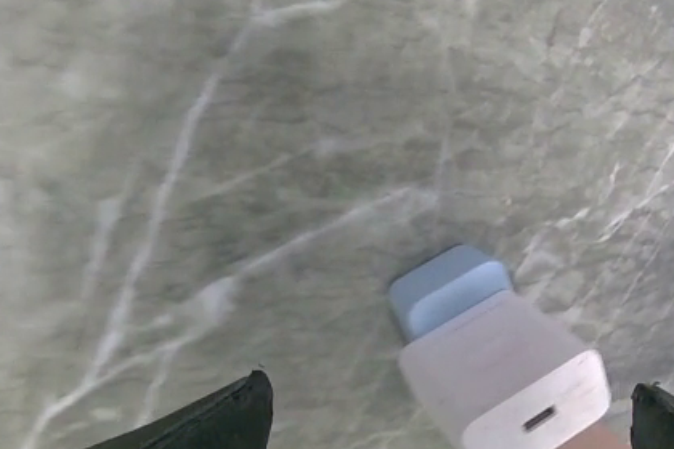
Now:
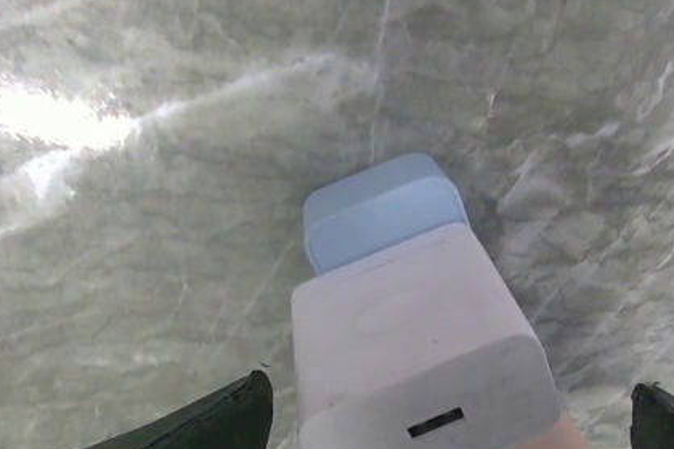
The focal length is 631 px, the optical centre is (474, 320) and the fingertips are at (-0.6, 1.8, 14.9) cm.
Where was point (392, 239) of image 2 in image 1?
[466, 306]
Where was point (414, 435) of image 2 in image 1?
[527, 428]
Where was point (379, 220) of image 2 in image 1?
[456, 296]
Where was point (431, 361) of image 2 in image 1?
[537, 377]
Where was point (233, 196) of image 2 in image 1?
[341, 293]
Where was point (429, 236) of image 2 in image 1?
[490, 301]
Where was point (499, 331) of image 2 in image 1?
[574, 350]
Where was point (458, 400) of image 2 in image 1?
[552, 400]
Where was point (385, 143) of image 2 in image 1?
[441, 242]
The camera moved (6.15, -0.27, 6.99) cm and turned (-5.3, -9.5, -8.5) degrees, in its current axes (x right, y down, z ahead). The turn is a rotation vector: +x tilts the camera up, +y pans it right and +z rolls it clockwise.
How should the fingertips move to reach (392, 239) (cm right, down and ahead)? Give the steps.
In image 1: (466, 306)
Lens distortion: small
Without the rotation = (466, 306) rotated by (5.3, 9.5, 8.5) degrees = (578, 254)
Disparity in x = 578 − 392 = 186 px
Pixels from centre = 578 − 474 = 104 px
Depth = (focal length × move right − pixels from centre × move ahead) / disparity = (631 × 6.15 − 104 × 6.99) / 186 = (3880.65 − 726.96) / 186 = 3153.69 / 186 = 17.0 cm
Right of the camera = (x − centre x) × depth / focal length = (392 − 474) × 17.0 / 631 = -2.2 cm
Down from the camera = (y − centre y) × depth / focal length = (239 − 320) × 17.0 / 631 = -2.2 cm
From the fingertips = (right, down, depth) − fingertips = (-2.2, -2.2, 17.0) − (-0.6, 1.8, 14.9) = (-1.6, -4.0, 2.1) cm
Between the fingers? no
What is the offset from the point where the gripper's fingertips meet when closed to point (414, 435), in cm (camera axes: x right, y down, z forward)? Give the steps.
In image 1: (527, 428)
Lens distortion: small
Without the rotation = (527, 428) rotated by (5.3, 9.5, 8.5) degrees = (621, 385)
Disparity in x = 621 − 414 = 207 px
Pixels from centre = 621 − 474 = 147 px
Depth = (focal length × move right − pixels from centre × move ahead) / disparity = (631 × 6.15 − 147 × 6.99) / 207 = (3880.65 − 1027.53) / 207 = 2853.12 / 207 = 13.8 cm
Right of the camera = (x − centre x) × depth / focal length = (414 − 474) × 13.8 / 631 = -1.3 cm
Down from the camera = (y − centre y) × depth / focal length = (435 − 320) × 13.8 / 631 = 2.5 cm
From the fingertips = (right, down, depth) − fingertips = (-1.3, 2.5, 13.8) − (-0.6, 1.8, 14.9) = (-0.7, 0.7, -1.1) cm
Between the fingers? yes
